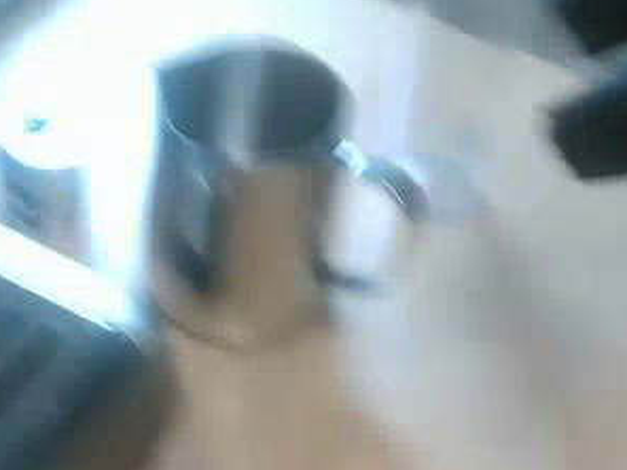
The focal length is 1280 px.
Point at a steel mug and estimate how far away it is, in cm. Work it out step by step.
Position in the image: (270, 236)
Edge pixels: (288, 43), (288, 335)
Size in the image = 335 − 43 = 292 px
True size ≈ 11.3 cm
Distance from the camera = focal length × true size ÷ size in the image = 1280 × 11.3 ÷ 292 = 49.5 cm
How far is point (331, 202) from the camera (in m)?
0.47
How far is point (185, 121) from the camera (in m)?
0.48
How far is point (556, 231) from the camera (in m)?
0.57
